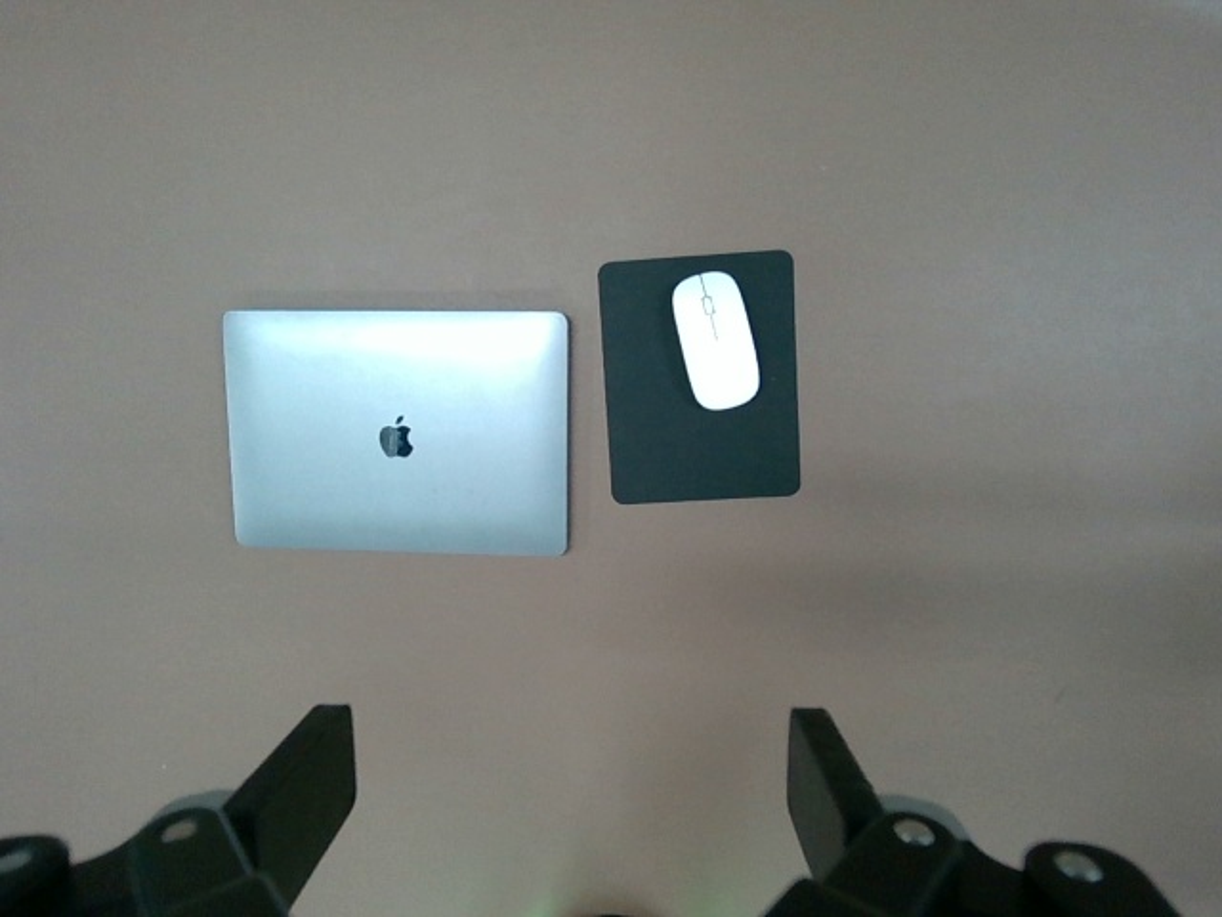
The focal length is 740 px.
Counting items across the picture from one side, which side, left or right, should you count from for the white mouse to be counted before the silver laptop?
right

Would placing the white mouse require less free space than placing the silver laptop?
yes

If the white mouse were pulled directly toward the silver laptop, would it move to the right or left in the image?
left

If both were equally far from the lens, would the white mouse block more of the view behind it than the silver laptop?
no

